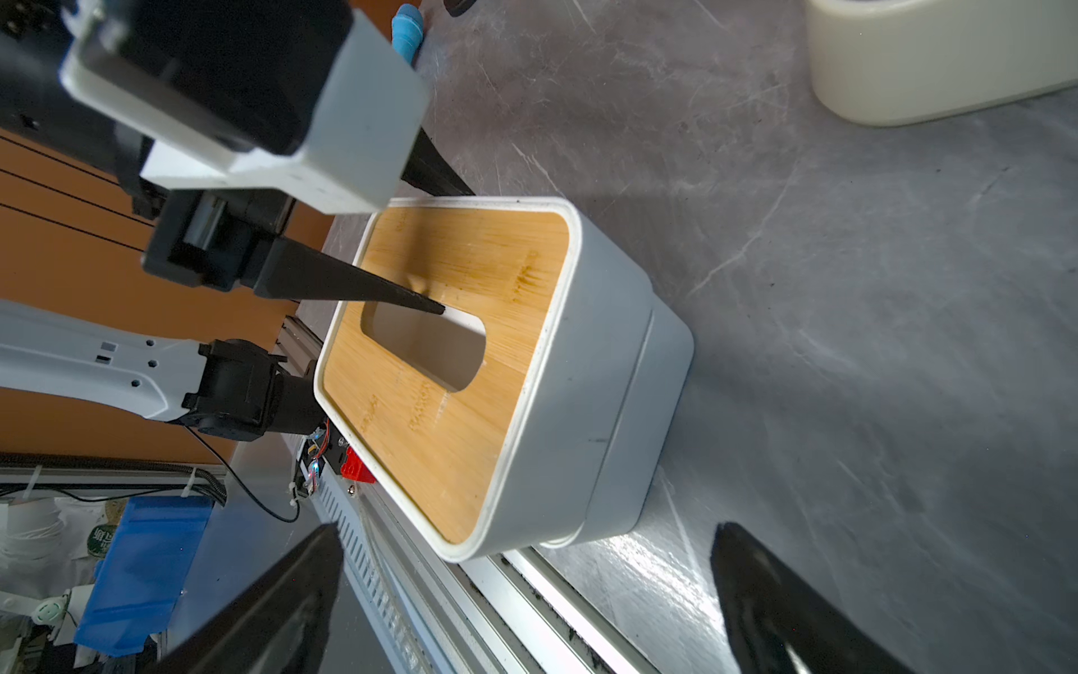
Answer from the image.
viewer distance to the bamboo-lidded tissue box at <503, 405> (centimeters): 13.4
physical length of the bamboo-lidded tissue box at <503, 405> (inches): 8.2
